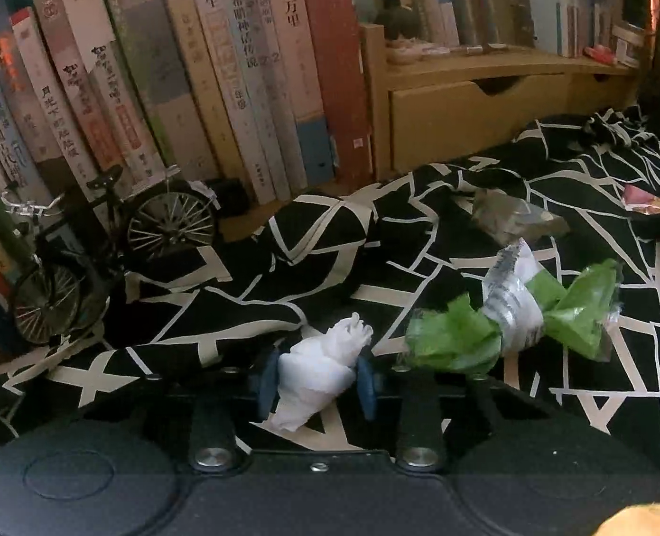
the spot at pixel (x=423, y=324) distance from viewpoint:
15 cm
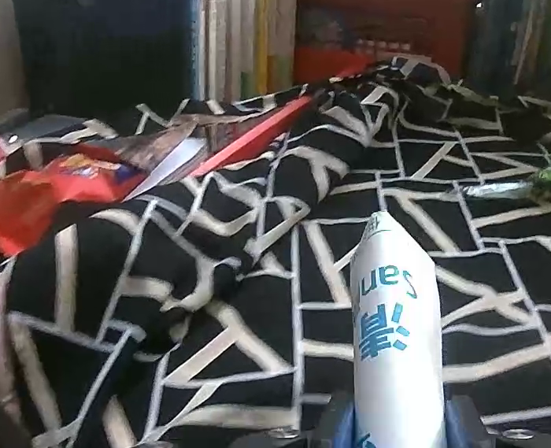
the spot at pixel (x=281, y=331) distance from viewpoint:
35 cm
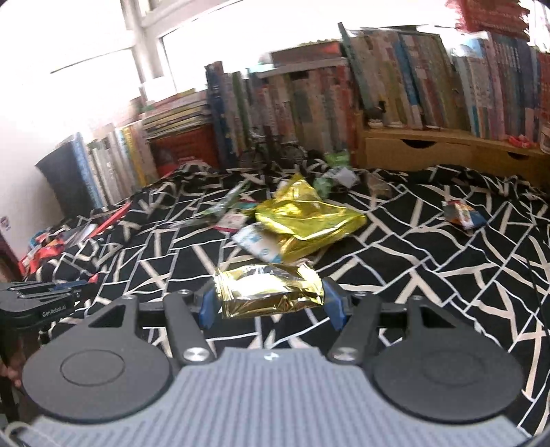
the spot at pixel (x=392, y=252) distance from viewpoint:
32 cm
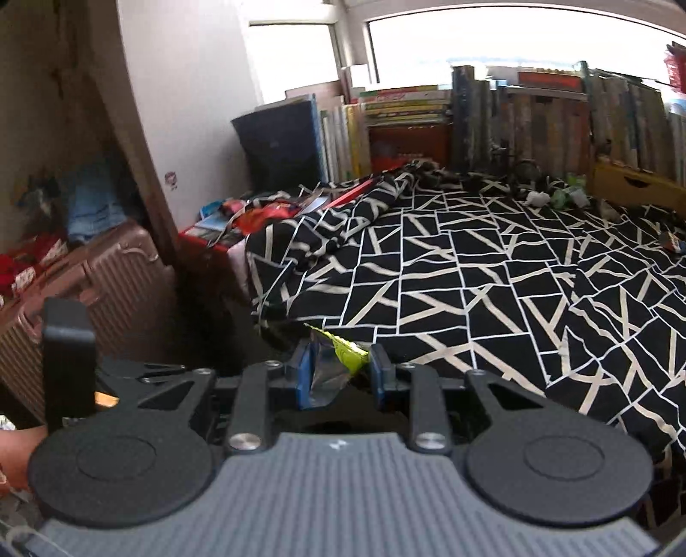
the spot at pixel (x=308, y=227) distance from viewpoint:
52 cm
